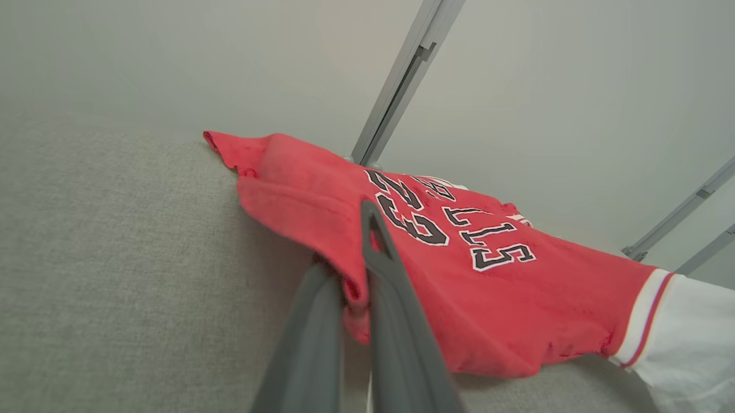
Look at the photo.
The spot at pixel (642, 196) appears at a camera distance of 0.943 m.
Weighing the spot at pixel (254, 46) against the spot at pixel (15, 260) for camera distance, the nearer is the spot at pixel (15, 260).
Measured in 3D, the distance from the spot at pixel (55, 246) to the spot at pixel (15, 260) is 0.016 m.
Going straight from the spot at pixel (642, 196) to the spot at pixel (702, 200) covers 0.194 m.
The distance from the camera to the spot at pixel (55, 246) is 0.155 m.
